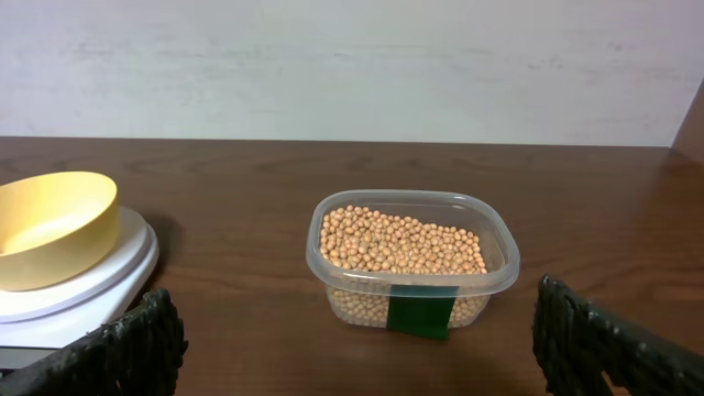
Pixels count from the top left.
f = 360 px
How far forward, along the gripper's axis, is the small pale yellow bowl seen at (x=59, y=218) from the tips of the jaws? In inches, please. 8.5 inches or so.
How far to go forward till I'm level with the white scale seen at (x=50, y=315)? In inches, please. Approximately 5.2 inches.
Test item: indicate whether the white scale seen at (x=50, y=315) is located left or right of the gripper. Left, as far as I can tell.
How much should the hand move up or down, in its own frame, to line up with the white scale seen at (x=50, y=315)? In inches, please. The gripper's vertical error to the white scale seen at (x=50, y=315), expressed in its own frame, is 4.8 inches down.
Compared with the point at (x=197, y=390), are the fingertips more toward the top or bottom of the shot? The fingertips are closer to the top edge than the point at (x=197, y=390).
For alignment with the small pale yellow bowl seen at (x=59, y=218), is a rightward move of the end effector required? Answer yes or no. No.
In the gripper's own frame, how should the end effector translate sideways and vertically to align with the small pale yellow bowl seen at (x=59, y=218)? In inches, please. Move 10.7 inches to the left and 3.3 inches down.
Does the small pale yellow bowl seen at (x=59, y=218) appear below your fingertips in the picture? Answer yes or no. No.
